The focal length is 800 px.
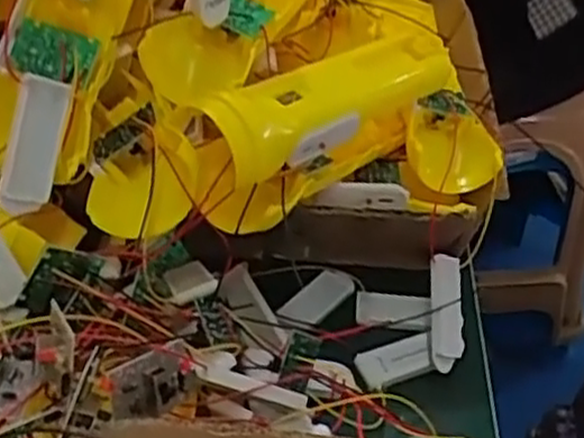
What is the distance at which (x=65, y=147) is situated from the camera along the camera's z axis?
351mm

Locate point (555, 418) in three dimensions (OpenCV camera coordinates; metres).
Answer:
(0.363, 0.275, 1.084)

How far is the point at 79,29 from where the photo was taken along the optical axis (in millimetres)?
369

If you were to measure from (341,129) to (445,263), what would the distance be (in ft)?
0.29

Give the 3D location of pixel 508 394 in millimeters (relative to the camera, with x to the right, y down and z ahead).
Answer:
(368, 299, 1343)

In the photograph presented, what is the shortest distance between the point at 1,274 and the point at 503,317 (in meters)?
1.01

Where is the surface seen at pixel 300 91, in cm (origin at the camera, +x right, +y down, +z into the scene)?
(0.4, -6.1, 38.1)

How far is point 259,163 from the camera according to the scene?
1.148 feet

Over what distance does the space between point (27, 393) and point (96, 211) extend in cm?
9.3

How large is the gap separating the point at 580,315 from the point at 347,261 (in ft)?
3.11

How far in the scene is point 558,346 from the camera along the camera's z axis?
4.278 ft

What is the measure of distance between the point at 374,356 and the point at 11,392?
0.19 m

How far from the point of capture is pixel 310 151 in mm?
380

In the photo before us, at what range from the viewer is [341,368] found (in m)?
0.40

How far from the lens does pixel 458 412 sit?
387 mm

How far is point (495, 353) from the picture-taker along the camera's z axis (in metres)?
1.32

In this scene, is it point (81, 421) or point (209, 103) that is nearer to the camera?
point (81, 421)

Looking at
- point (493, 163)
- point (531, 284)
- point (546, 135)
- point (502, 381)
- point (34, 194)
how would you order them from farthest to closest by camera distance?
1. point (502, 381)
2. point (531, 284)
3. point (546, 135)
4. point (493, 163)
5. point (34, 194)

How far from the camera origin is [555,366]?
4.311 feet

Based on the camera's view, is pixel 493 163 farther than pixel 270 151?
Yes

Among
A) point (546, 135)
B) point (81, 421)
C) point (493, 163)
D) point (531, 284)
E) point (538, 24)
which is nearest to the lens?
point (81, 421)

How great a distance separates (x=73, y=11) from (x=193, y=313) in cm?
14.7

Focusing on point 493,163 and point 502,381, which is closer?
point 493,163
